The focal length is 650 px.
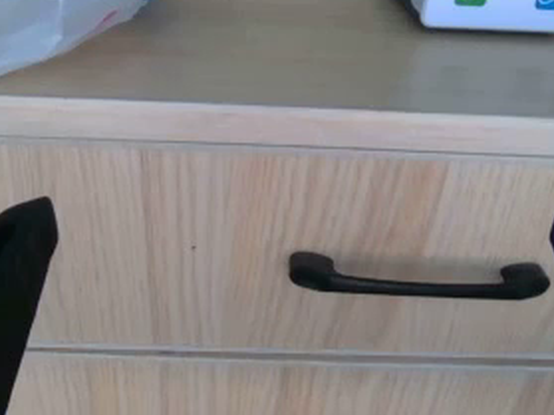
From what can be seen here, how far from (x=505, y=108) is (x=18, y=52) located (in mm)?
202

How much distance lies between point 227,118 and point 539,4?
18.9 cm

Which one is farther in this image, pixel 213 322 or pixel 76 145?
pixel 213 322

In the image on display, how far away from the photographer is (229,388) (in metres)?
0.37

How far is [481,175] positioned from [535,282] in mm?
67

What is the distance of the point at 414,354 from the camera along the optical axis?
36.0cm

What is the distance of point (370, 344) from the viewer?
1.160 feet

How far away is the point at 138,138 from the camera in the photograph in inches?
10.66

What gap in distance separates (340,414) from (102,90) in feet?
0.78

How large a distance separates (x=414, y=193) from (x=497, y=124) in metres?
0.05

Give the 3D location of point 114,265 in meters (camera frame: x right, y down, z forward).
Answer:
(-0.079, 0.028, 0.309)

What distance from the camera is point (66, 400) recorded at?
0.37m

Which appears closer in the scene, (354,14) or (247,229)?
(247,229)

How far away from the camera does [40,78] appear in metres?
0.27

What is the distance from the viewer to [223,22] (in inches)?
13.43

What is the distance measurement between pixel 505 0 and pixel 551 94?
0.237 feet

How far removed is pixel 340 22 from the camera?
35.3cm

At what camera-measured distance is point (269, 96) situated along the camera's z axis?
0.912ft

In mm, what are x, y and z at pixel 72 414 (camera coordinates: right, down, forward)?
(-121, 123, 373)

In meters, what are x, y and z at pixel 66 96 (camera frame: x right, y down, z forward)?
(-0.086, -0.045, 0.263)
